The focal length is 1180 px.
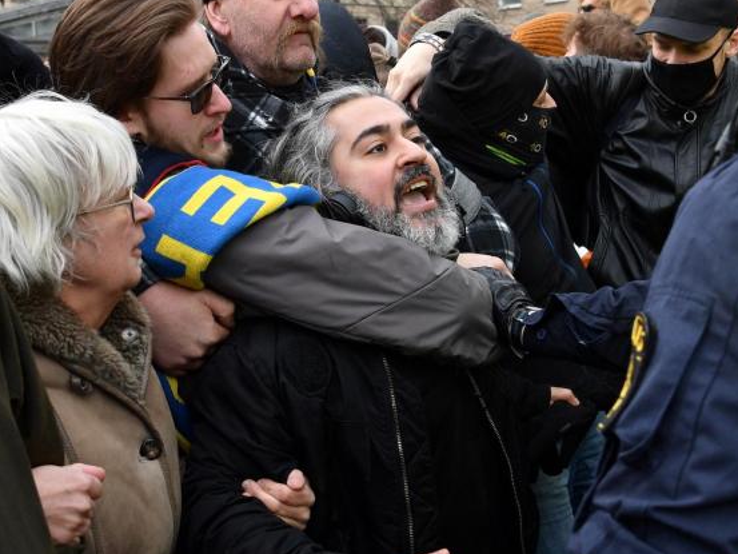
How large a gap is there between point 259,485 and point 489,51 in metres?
1.57

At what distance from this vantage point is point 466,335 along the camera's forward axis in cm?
245

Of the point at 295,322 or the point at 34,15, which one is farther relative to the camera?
the point at 34,15

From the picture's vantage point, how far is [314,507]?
244 cm

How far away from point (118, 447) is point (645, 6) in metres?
5.26

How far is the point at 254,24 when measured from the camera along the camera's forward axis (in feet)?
10.9

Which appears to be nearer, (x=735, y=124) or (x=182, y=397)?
(x=735, y=124)

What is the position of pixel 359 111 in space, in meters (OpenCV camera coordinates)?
(-0.02, -0.41, 2.94)

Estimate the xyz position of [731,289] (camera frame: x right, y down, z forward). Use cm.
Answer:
(45, 1, 146)

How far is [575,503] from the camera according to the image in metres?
3.85

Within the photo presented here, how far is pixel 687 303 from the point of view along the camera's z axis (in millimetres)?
1493

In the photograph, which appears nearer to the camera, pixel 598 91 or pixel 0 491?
pixel 0 491

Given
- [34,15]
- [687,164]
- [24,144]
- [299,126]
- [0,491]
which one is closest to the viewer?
[0,491]

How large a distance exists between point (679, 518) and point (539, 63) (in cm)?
230

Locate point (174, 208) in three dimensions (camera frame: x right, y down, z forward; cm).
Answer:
(-41, -15, 252)

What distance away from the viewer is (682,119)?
4.21 m

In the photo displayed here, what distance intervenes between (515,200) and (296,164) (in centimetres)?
80

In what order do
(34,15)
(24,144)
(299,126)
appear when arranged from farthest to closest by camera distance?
(34,15) > (299,126) > (24,144)

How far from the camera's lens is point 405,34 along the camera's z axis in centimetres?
720

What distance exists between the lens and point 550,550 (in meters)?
3.36

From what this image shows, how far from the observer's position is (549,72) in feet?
14.3

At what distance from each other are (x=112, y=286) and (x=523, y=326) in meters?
0.86

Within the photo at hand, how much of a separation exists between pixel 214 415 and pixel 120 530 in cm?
38
